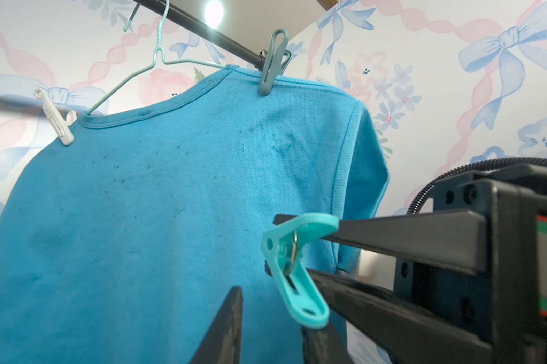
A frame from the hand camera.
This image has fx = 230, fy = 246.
Prompt: Would you say the blue t-shirt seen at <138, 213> is left or right of the gripper?
Response: left

Prompt: Would you say the white clothespin seen at <59, 125> is left or right of the gripper?
Response: left

Prompt: Estimate the distance from the fingertips to the small teal plastic spring clothespin seen at <287, 238>. In mm, please.
Response: 23

Prompt: Tool tip moves 400 millimetres along its heading. Still short of the white clothespin seen at <59, 125> afterwards? (Y/N)
Response: N.

Prompt: What's the distance from my viewpoint to the blue t-shirt in mm?
Response: 229

